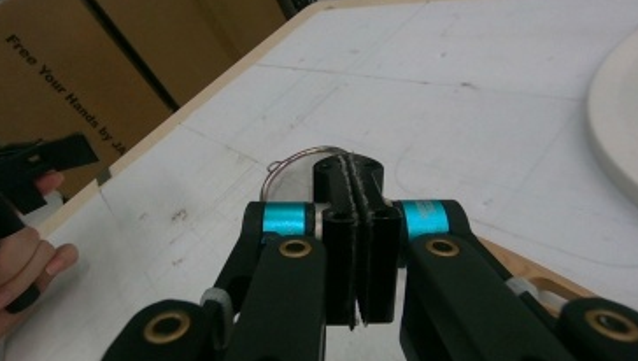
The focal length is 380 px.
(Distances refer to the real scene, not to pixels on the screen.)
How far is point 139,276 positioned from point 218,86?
34.4cm

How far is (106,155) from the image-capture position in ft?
5.653

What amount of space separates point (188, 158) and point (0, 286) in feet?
0.618

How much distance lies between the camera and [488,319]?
0.054 metres

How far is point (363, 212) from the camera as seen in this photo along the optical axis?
7.7 centimetres

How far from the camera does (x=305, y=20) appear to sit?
547 millimetres

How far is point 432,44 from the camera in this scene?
0.343 meters

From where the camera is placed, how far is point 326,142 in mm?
306

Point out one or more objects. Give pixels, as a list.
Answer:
- strainer [302,160]

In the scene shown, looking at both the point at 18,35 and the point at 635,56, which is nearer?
the point at 635,56

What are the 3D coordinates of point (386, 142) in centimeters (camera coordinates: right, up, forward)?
(4.8, 2.7, 27.4)

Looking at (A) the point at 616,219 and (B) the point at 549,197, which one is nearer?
(A) the point at 616,219

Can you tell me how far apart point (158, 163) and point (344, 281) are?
1.283ft

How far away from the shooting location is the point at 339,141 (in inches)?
11.83

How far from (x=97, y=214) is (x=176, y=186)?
0.109 m

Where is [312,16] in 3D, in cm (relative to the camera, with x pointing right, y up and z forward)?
(-0.9, 23.7, 54.4)

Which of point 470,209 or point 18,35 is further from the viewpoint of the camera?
point 18,35

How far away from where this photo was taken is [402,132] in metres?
0.274
